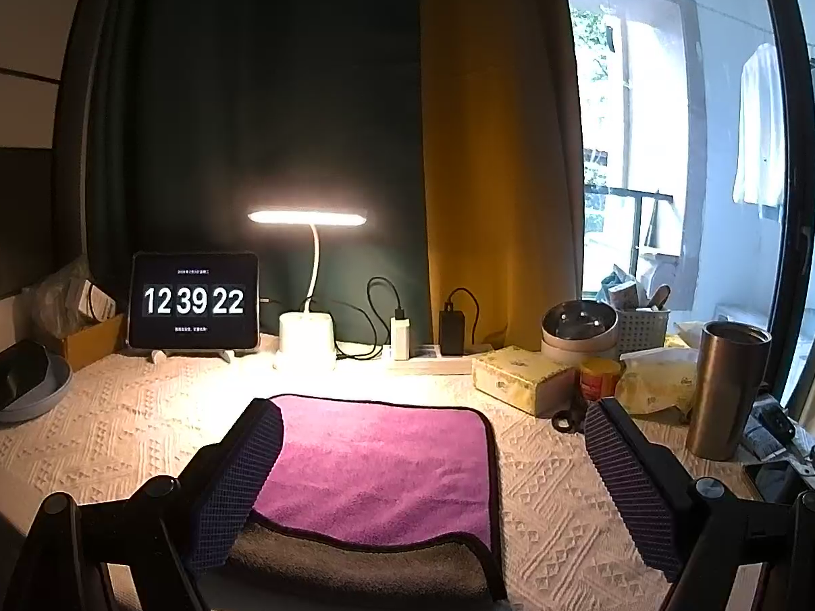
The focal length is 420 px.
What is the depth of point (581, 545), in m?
0.286
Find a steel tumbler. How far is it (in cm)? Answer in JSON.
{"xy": [733, 353], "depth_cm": 35.3}
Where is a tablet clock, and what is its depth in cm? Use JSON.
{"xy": [189, 301], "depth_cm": 63.8}
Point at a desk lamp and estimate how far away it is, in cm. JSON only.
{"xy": [305, 334], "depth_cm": 65.8}
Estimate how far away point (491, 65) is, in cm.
59.4
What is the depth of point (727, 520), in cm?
5.6
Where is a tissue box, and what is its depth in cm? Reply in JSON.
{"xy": [527, 380], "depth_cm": 51.8}
